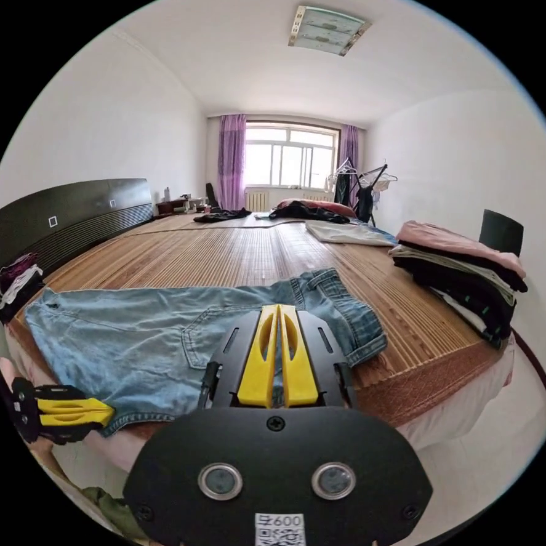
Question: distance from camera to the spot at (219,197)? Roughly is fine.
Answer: 512 cm.

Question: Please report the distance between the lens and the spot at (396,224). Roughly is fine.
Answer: 343 cm.

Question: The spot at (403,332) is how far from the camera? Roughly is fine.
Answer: 33 cm.

